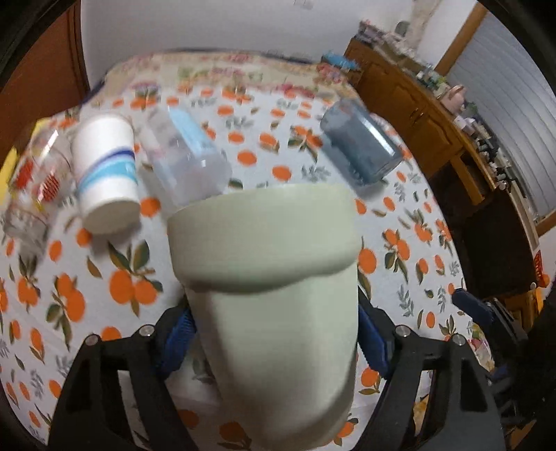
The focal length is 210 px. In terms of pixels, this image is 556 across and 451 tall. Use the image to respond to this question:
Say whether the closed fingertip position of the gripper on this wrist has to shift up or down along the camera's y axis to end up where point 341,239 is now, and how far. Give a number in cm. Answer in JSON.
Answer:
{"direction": "up", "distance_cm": 3.2}

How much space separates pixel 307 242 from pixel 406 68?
6.191ft

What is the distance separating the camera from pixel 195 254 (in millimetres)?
67

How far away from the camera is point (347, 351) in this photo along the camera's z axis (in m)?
0.07

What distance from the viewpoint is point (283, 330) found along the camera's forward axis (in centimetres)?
6.4

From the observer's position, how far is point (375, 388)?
5.75 inches

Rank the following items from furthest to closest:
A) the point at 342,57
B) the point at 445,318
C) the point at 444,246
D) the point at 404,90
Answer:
the point at 342,57, the point at 404,90, the point at 444,246, the point at 445,318

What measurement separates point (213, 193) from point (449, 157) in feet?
4.54

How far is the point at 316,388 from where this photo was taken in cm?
6.7

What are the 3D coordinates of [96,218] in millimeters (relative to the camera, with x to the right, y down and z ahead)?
(-129, -9, 112)

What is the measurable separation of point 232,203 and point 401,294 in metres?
0.22

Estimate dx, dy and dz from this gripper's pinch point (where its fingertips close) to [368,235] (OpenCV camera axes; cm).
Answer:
(9.9, -2.9, 8.6)

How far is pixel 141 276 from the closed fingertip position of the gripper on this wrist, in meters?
0.10

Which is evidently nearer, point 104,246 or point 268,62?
point 104,246

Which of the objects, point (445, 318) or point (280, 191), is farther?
point (445, 318)

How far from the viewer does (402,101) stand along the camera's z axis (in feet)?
3.70

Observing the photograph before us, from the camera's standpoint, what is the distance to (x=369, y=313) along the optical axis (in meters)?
0.08

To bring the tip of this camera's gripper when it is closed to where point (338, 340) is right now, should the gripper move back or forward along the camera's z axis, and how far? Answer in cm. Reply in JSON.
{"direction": "back", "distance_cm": 5.9}

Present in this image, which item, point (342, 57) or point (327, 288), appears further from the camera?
point (342, 57)

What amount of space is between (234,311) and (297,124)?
26.8 centimetres

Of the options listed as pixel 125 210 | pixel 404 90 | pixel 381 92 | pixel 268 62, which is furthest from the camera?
pixel 381 92

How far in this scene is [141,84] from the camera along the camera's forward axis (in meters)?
0.59

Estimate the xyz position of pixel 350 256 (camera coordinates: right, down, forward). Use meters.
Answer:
(0.027, 0.009, 0.074)

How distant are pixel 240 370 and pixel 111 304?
0.414 ft

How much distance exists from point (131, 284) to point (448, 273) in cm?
38.1

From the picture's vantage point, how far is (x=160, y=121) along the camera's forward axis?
0.14 metres

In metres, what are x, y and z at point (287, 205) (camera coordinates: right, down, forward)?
(0.003, -0.008, 0.064)
